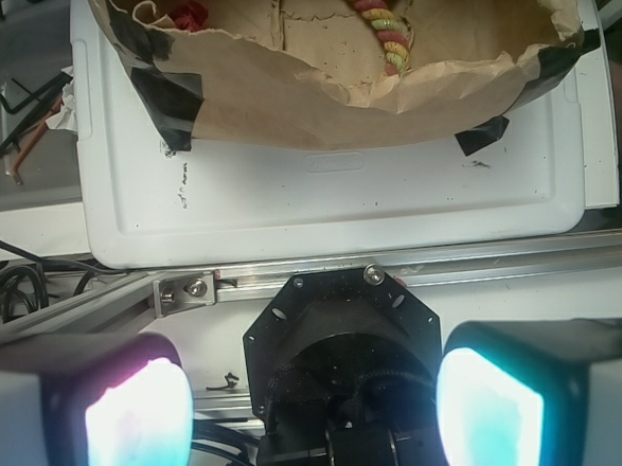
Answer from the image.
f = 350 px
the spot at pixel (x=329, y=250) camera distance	10.4 inches
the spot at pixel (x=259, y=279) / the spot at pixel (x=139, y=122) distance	6.1 inches
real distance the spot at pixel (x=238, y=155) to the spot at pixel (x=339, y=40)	4.5 inches
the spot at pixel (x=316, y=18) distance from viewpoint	10.0 inches
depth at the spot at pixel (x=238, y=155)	10.5 inches
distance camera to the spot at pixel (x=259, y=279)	10.6 inches
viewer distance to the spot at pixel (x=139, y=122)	10.4 inches
